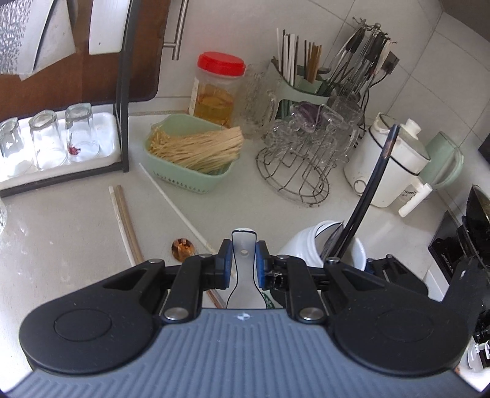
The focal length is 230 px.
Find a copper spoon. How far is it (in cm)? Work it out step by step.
Pixel: (182, 249)
Opposite edges: (171, 255), (192, 242)
Span in pixels = sqrt((192 - 171)^2 + (255 - 242)^2) = 25 px
Physical span ≈ 3.2 cm
Depth = focal length * physical span / span in pixels = 230 * 3.2 / 25 = 29.4 cm
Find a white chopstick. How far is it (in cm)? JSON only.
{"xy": [174, 208], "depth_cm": 33.1}
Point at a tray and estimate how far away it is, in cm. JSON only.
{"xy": [103, 122], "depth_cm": 38.1}
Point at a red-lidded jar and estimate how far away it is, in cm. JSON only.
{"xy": [218, 88], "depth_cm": 40.0}
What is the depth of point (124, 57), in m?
0.213
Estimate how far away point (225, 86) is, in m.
0.400
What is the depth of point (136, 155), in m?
0.378
